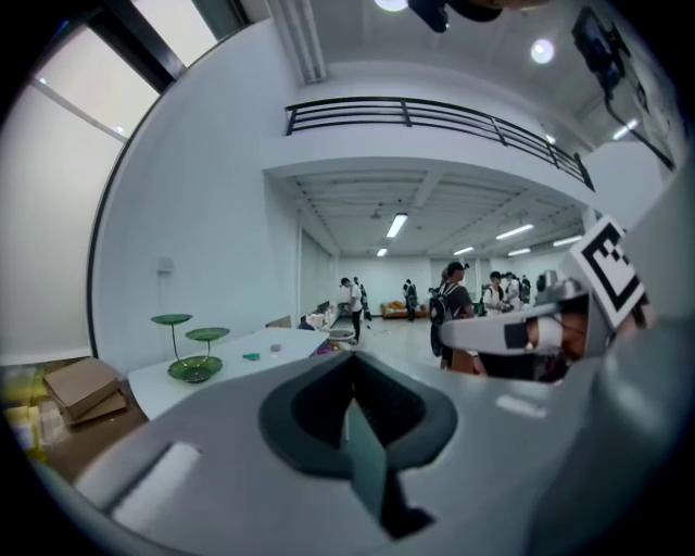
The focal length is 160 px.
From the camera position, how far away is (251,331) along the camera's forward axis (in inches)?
53.09

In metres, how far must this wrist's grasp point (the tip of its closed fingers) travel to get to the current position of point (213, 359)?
0.866

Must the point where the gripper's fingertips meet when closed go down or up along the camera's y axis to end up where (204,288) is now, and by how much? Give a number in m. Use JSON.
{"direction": "down", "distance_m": 0.054}

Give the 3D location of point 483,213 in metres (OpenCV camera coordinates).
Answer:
(2.856, -1.250, 2.767)

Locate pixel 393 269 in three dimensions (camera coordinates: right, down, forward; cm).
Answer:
(156.3, -8.9, 555.6)

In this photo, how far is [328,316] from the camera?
15.664 ft

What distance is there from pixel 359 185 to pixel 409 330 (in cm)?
415.7

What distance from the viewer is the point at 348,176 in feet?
6.859

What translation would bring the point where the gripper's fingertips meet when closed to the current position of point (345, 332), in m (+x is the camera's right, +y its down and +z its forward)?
(-0.068, 1.260, 3.304)

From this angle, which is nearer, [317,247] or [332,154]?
[332,154]

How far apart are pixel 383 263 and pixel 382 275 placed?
419mm

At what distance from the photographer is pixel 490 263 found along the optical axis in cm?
504.1

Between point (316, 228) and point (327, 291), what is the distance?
248.8cm

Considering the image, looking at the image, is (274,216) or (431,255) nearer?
(274,216)

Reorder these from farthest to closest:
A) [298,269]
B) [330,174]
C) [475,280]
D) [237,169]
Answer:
[475,280] → [298,269] → [330,174] → [237,169]

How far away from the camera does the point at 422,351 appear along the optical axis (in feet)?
10.343

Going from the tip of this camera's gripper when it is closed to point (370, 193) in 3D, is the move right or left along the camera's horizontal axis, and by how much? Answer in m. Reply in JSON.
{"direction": "right", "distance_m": 0.357}

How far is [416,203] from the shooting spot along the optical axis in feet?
8.490

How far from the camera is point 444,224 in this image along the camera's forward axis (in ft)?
11.577

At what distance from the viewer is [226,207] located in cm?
106.7

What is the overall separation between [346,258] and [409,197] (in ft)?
11.377

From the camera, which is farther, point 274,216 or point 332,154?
point 274,216

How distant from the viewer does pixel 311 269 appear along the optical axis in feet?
12.741

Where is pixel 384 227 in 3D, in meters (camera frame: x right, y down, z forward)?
(0.910, -1.128, 3.966)

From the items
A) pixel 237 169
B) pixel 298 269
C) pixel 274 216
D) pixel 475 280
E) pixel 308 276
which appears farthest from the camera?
pixel 475 280

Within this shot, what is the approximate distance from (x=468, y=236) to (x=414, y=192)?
118.69 inches

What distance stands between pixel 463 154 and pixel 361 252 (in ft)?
14.340
